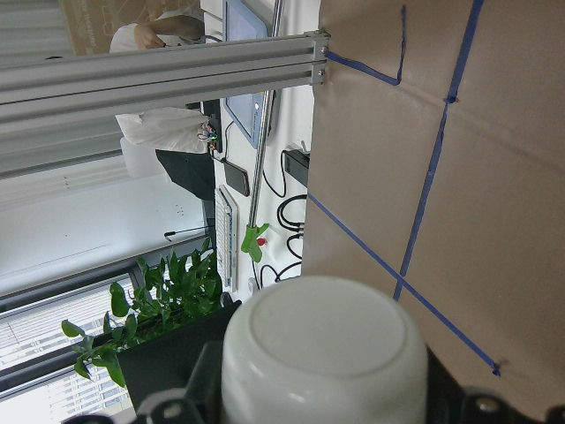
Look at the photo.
> Depth of the point at (283, 26) from the viewer?
77.5 cm
> How far is the point at (463, 294) from where the picture was taken?
46.4 cm
> Could you estimate how far the point at (30, 121) is from the camera?
41.1 cm
> From this vantage point, how far off is the point at (265, 49)?
50.4 cm
> Which is farther out, the point at (327, 282) or the point at (157, 386)?
the point at (157, 386)
